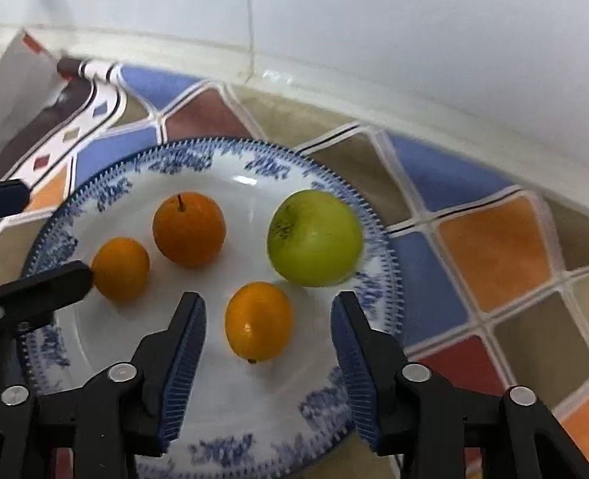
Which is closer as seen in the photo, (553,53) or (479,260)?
(553,53)

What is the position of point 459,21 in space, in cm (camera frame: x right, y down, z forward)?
(9.3, -11.5, 16.4)

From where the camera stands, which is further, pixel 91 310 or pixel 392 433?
pixel 91 310

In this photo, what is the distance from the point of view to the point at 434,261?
0.219 m

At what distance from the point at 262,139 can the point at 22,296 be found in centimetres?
18.7

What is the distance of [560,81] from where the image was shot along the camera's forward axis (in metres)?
0.160

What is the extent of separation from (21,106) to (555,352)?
1.517ft

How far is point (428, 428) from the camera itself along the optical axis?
0.213 feet

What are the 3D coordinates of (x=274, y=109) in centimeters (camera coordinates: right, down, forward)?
(-1.3, -8.6, 23.6)

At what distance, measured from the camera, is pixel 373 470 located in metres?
0.153

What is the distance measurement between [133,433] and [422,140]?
0.214 meters

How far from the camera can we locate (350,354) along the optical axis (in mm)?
97

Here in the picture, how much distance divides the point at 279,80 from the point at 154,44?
0.116 m

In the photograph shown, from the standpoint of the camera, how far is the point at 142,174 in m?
0.235

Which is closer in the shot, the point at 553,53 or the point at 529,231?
the point at 553,53

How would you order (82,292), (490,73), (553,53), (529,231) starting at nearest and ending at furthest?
(82,292) < (553,53) < (490,73) < (529,231)

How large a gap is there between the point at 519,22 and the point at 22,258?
13.23 inches

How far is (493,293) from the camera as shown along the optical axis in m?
0.207

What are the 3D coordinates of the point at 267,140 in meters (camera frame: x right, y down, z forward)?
(-0.018, -0.068, 0.249)

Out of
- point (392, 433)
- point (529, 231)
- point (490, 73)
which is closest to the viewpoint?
point (392, 433)

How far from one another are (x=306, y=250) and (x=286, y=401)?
0.073 meters

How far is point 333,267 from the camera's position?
0.179 metres

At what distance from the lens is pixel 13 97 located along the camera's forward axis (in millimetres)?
250
